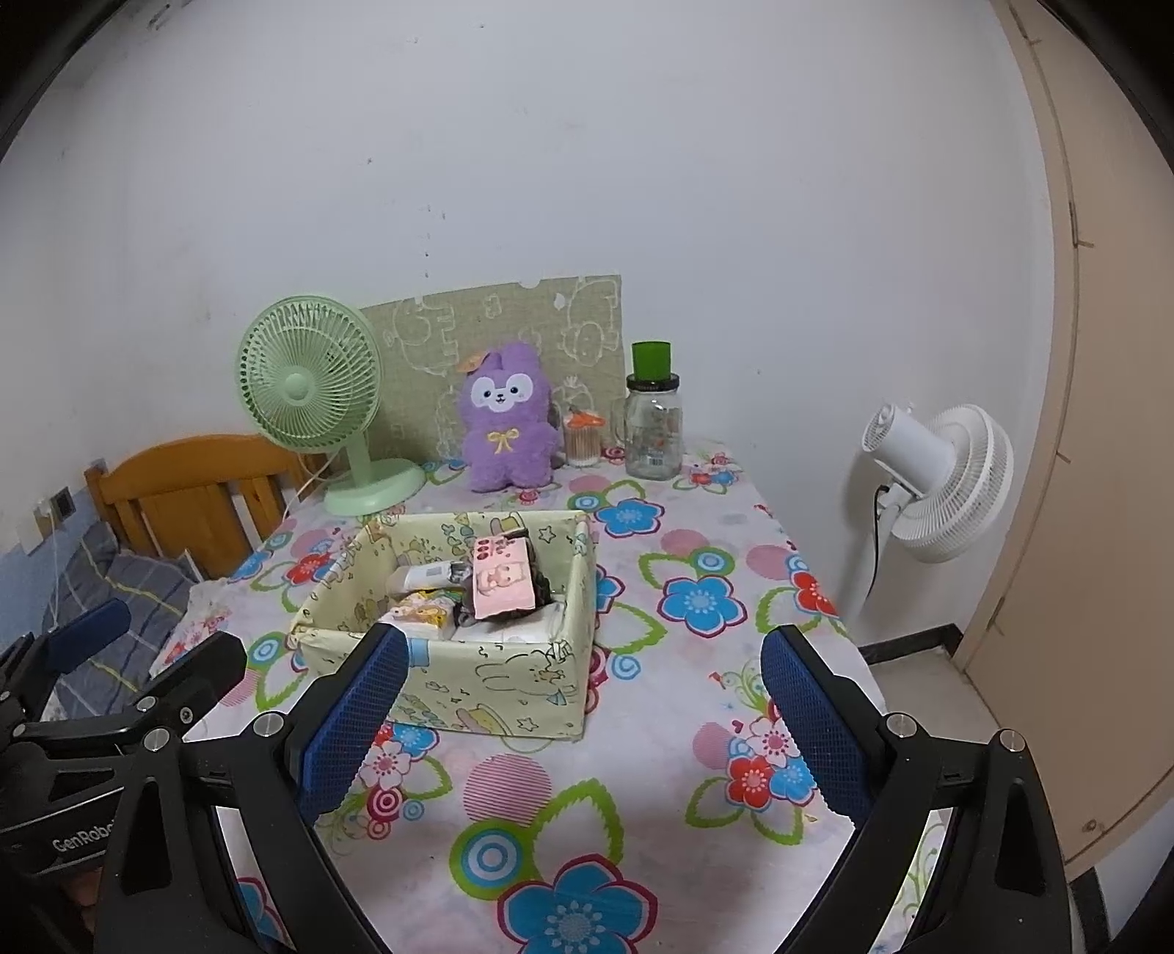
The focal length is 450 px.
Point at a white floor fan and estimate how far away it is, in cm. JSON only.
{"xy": [952, 468], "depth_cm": 54.1}
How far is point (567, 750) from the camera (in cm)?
27.1
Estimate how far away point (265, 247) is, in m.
0.556
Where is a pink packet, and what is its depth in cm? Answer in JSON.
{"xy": [503, 584], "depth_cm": 28.6}
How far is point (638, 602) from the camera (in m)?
0.401
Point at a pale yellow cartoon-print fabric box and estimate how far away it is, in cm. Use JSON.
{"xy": [527, 690], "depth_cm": 24.7}
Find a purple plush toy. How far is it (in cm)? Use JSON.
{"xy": [511, 442], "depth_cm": 60.3}
